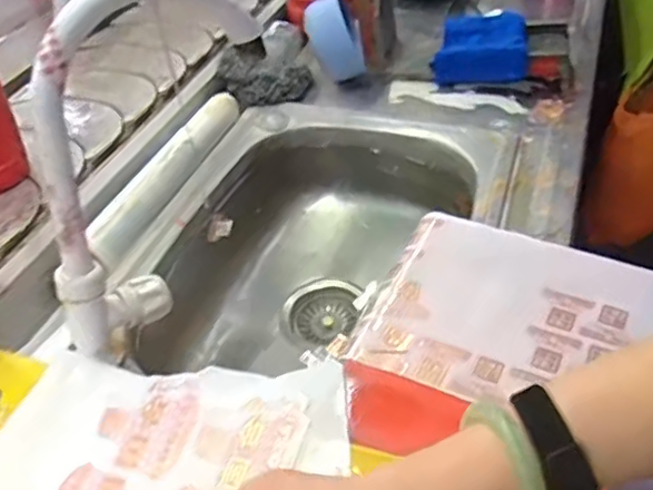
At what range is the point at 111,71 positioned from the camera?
0.939 metres

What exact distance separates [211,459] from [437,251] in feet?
0.909

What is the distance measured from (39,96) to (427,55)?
61.5cm

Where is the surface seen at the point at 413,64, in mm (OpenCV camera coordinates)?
(124, -255, 946)

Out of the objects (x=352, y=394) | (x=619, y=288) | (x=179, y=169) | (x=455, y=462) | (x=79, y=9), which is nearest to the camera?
(x=455, y=462)

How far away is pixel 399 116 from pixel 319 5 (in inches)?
6.94

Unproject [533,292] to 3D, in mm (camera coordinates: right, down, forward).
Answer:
(187, 43, 589)

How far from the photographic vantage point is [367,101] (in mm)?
916

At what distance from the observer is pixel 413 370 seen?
53.5cm

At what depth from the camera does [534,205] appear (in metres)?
0.704

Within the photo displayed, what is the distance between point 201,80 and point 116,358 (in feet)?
1.350

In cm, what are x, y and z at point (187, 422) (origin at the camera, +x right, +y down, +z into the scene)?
(-10.5, 13.6, 51.4)

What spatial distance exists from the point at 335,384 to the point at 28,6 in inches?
34.16

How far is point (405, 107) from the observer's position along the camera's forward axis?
864mm

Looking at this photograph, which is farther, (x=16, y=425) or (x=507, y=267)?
(x=507, y=267)

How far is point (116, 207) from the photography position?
706mm

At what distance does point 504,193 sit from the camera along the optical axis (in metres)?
0.696

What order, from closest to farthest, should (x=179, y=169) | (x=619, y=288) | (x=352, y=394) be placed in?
(x=352, y=394) → (x=619, y=288) → (x=179, y=169)

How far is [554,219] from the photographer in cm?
68.0

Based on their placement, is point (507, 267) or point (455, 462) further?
point (507, 267)

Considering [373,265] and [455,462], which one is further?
[373,265]

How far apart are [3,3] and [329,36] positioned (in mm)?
578

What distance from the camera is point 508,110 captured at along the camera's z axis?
85.5 cm
